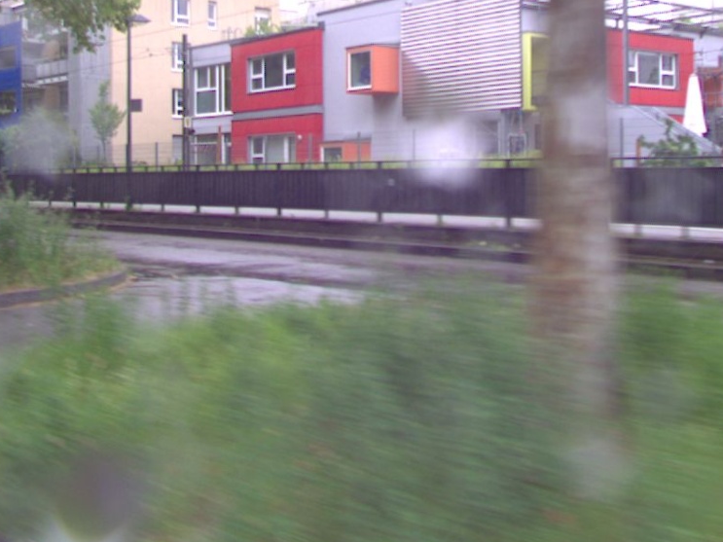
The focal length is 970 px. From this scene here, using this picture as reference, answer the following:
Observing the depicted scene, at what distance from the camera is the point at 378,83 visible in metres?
35.7

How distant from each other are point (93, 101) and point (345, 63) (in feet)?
69.7

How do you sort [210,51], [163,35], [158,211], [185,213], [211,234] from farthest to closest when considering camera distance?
[163,35], [210,51], [158,211], [185,213], [211,234]

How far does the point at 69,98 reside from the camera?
54881mm

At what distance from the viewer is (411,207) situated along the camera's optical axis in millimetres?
15801

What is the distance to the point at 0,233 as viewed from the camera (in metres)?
11.0

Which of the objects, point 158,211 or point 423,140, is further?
point 423,140

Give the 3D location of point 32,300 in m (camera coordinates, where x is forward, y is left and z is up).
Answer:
(10.61, 3.53, -0.29)

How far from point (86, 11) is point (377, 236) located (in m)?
23.7

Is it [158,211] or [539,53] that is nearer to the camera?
[158,211]

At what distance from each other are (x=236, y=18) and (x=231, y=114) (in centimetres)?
1818

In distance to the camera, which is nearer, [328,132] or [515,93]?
[515,93]

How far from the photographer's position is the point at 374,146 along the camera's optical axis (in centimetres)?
3789

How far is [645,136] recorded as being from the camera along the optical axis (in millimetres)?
32908

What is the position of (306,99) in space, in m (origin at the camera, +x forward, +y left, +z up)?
(40.55, 2.36, 7.06)

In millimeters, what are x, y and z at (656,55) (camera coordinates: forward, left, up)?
(42522, -13221, 9337)

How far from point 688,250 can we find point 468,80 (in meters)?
22.4

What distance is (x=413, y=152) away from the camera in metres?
36.1

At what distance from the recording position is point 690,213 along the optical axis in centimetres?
1195

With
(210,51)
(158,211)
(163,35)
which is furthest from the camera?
(163,35)

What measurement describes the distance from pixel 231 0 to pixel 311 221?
4585 cm

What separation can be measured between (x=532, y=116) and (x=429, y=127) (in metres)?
4.74

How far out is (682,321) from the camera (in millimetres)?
12029
